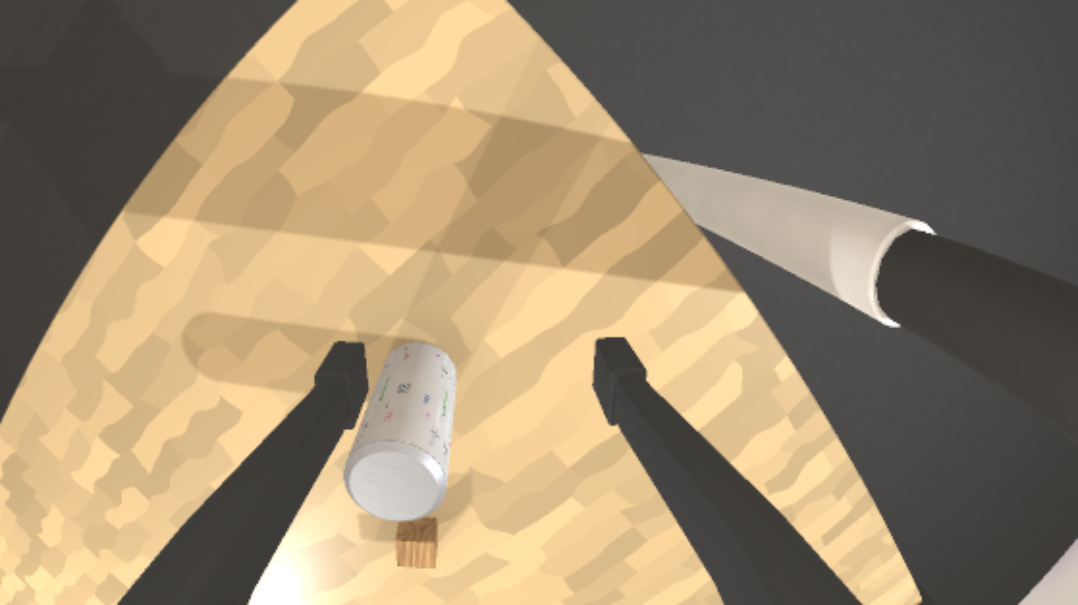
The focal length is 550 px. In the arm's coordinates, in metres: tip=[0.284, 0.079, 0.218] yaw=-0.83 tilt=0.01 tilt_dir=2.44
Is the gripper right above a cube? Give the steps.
Cube: pixel (417, 544)
Spot straight below the gripper: (480, 227)
Offset right in the image ≈ -0.053 m
Offset up in the image ≈ -0.244 m
Image right, in the arm's axes = (cos(yaw), sin(yaw)) = (cos(-0.83), sin(-0.83)) = (0.675, -0.738)
Image up, in the arm's axes = (-sin(yaw), cos(yaw)) = (0.738, 0.675)
Move = offset right × image right + offset up × image up = -0.053 × (0.675, -0.738) + (-0.244) × (0.738, 0.675) = (-0.216, -0.126) m
Goal = tip + move = (0.284, 0.079) + (-0.216, -0.126) = (0.068, -0.047) m
Distance to move = √((-0.216)² + (-0.126)²) = 0.250 m
Lined up (within 0.02 m)? 0.250 ≥ 0.02, so no
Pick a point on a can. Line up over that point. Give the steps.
Can: pixel (405, 436)
Spot straight below the gripper: (480, 227)
Offset right in the image ≈ -0.038 m
Offset up in the image ≈ -0.080 m
Image right, in the arm's axes = (cos(yaw), sin(yaw)) = (cos(-0.83), sin(-0.83)) = (0.675, -0.738)
Image up, in the arm's axes = (-sin(yaw), cos(yaw)) = (0.738, 0.675)
Move = offset right × image right + offset up × image up = -0.038 × (0.675, -0.738) + (-0.080) × (0.738, 0.675) = (-0.085, -0.026) m
Goal = tip + move = (0.284, 0.079) + (-0.085, -0.026) = (0.199, 0.053) m
Distance to move = √((-0.085)² + (-0.026)²) = 0.089 m
Already lined up (within 0.02 m)? 0.089 ≥ 0.02, so no
